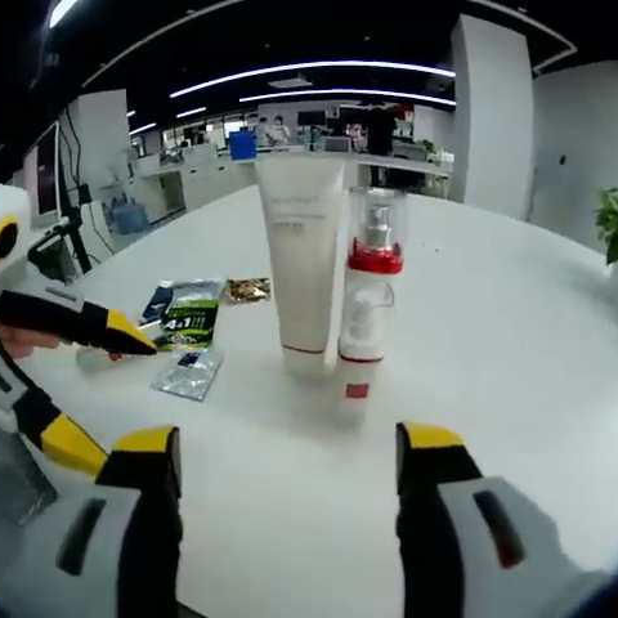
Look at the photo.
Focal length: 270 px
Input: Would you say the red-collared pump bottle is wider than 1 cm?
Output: Yes.
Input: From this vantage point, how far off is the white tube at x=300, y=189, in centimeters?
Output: 15.9 cm.
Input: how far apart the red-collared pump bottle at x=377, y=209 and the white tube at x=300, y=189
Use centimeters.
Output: 5.0 cm.
